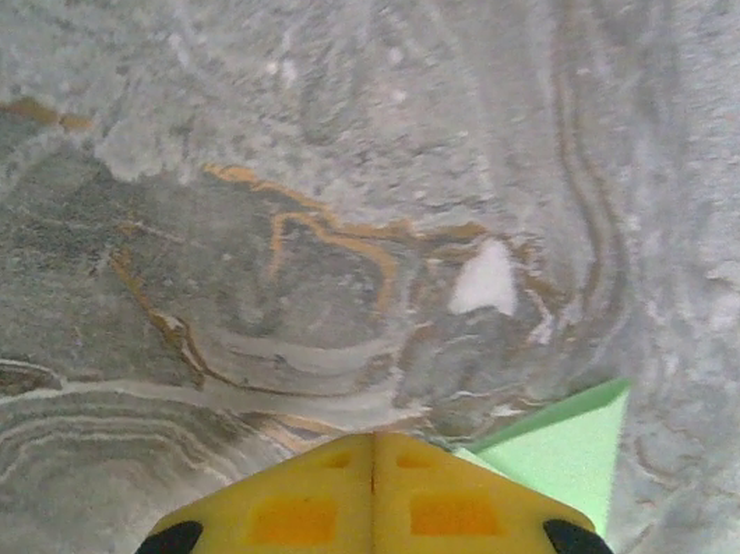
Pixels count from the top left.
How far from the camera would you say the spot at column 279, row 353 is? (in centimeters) 9.8 cm
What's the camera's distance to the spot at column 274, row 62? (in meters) 0.084 m
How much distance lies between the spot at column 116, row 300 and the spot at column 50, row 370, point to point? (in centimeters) 1.3 cm
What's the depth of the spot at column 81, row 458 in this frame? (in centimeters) 8.3 cm
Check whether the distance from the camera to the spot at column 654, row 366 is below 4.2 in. no
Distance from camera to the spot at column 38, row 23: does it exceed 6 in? no
